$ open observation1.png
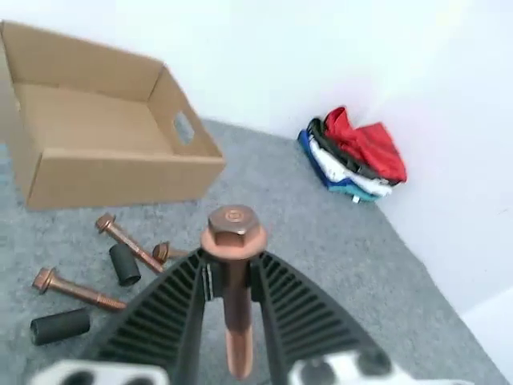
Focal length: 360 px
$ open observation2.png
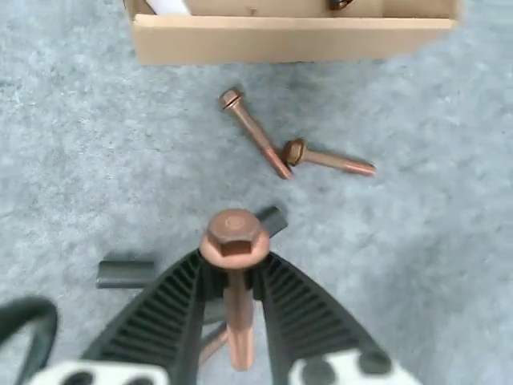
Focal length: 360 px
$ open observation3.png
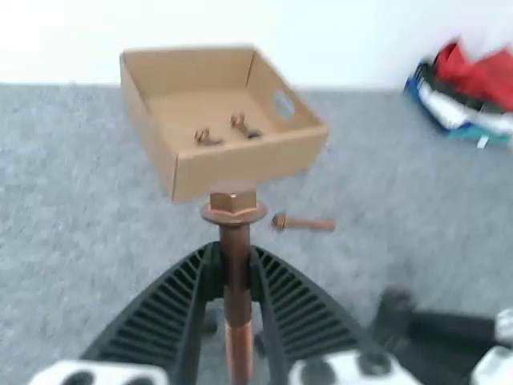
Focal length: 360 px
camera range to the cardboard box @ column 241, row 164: 38.8 centimeters
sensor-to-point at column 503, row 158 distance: 62.7 centimeters
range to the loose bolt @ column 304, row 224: 39.9 centimeters
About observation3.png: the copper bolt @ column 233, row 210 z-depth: 11.2 centimeters
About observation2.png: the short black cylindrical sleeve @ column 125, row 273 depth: 23.2 centimeters
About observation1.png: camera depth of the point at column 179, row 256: 35.4 centimeters
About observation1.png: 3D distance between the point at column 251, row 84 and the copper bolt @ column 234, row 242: 50.9 centimeters
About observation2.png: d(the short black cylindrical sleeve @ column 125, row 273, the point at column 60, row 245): 4.7 centimeters
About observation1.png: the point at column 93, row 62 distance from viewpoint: 42.8 centimeters
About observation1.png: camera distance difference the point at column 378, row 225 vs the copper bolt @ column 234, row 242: 57.6 centimeters
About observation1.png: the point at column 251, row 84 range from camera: 59.0 centimeters
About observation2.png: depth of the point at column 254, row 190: 26.6 centimeters
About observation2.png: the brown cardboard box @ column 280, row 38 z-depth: 20.5 centimeters
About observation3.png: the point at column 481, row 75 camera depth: 62.1 centimeters
